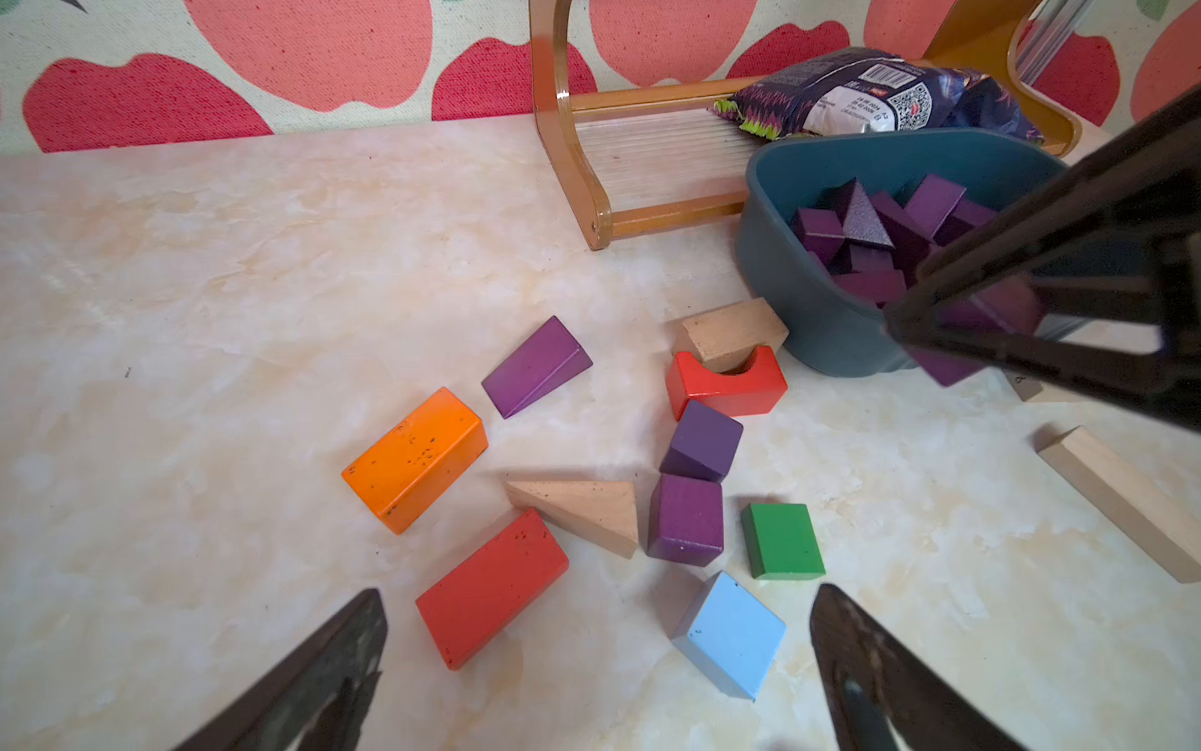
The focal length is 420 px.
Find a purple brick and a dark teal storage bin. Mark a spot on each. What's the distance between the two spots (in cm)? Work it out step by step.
Purple brick: at (548, 361), depth ≈ 24.2 cm
Dark teal storage bin: at (840, 342), depth ≈ 22.9 cm
Gap in the image plane ≈ 16.1 cm
Depth gap = 24.2 − 22.9 = 1.3 cm
Distance = √(gap in the image plane² + depth gap²) = √(16.1² + 1.3²) = 16.2 cm
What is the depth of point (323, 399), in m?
0.240
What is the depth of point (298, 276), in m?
0.290
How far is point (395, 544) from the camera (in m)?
0.201
